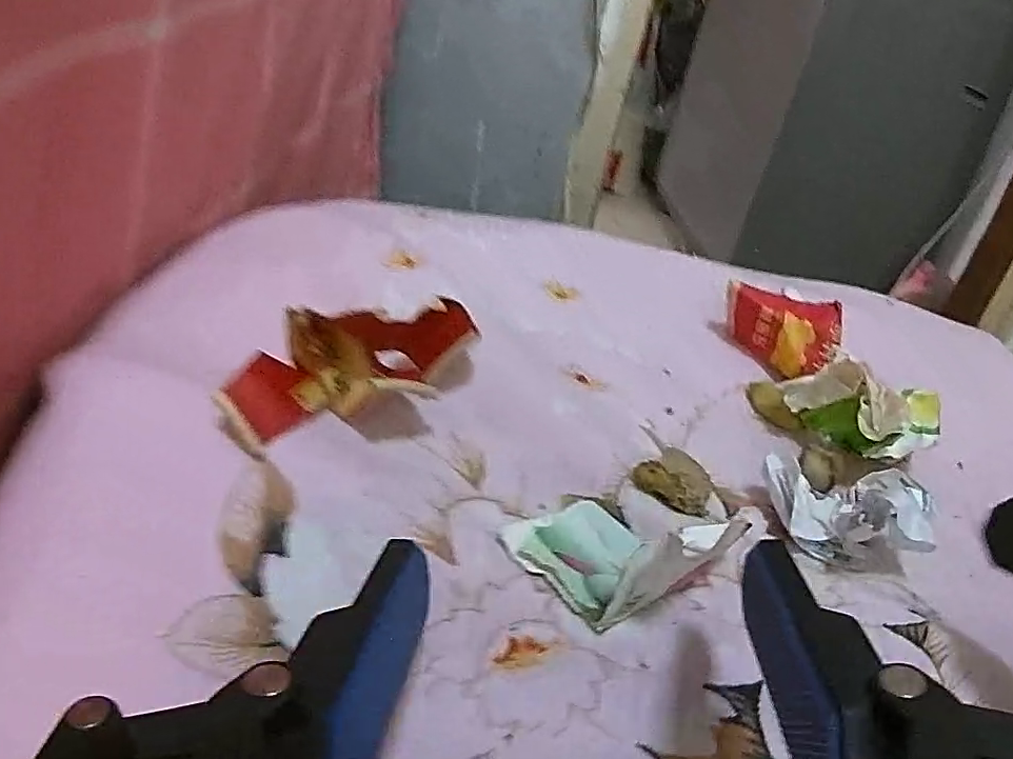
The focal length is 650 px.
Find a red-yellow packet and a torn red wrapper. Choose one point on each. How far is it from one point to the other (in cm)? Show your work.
Red-yellow packet: pixel (782, 326), depth ≈ 24.0 cm
Torn red wrapper: pixel (356, 353), depth ≈ 17.1 cm
Difference across the image ≈ 14.1 cm
Depth difference = 24.0 − 17.1 = 6.9 cm
Total distance = √(difference across the image² + depth difference²) = √(14.1² + 6.9²) = 15.7 cm
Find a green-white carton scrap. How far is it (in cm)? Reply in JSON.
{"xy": [598, 563], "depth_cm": 15.4}
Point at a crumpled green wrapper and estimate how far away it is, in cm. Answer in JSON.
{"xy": [867, 416], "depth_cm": 19.5}
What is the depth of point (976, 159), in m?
1.061
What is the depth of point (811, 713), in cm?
7.5
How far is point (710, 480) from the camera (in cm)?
19.7
